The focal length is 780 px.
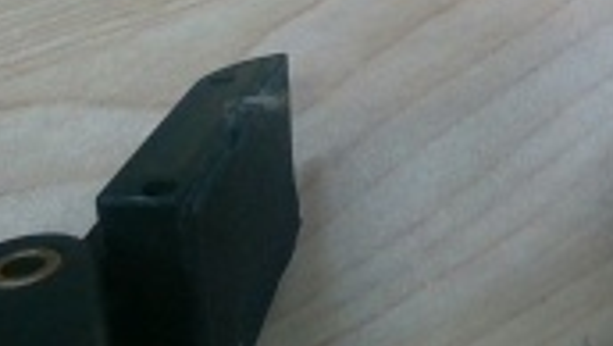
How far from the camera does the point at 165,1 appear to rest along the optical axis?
0.128 metres

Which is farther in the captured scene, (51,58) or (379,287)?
(51,58)

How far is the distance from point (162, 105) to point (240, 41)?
15mm

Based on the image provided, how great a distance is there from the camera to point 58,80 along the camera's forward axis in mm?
125

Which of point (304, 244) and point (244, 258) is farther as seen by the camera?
point (304, 244)

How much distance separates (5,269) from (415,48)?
2.71 inches

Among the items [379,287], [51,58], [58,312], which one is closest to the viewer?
[58,312]

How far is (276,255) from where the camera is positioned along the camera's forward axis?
0.091 m

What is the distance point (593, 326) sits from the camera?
0.098m

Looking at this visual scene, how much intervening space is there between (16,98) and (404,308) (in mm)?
67

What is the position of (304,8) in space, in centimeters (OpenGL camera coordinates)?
(0.0, 2.6, -12.4)

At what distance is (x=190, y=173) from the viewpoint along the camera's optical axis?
0.070m

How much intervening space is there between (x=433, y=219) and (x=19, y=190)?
59 millimetres

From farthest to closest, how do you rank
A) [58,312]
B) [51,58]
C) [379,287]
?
[51,58] > [379,287] > [58,312]

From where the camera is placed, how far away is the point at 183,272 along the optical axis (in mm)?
69

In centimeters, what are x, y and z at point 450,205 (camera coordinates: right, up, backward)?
(2.0, -0.4, -10.7)

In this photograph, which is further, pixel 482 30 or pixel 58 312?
pixel 482 30

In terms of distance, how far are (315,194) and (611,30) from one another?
0.052 m

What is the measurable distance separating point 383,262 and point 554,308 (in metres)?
0.023

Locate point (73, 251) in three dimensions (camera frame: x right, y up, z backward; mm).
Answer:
(-19, -6, -69)

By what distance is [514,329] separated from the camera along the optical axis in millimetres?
99

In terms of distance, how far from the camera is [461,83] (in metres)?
0.114

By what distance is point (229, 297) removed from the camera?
76 mm
